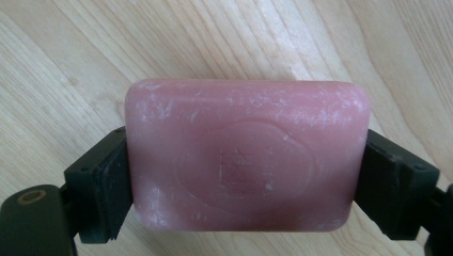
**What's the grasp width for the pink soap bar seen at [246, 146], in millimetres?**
About 47 millimetres

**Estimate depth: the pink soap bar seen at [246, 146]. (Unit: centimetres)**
About 6.7 centimetres

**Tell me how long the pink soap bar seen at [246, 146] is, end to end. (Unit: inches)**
About 2.8 inches

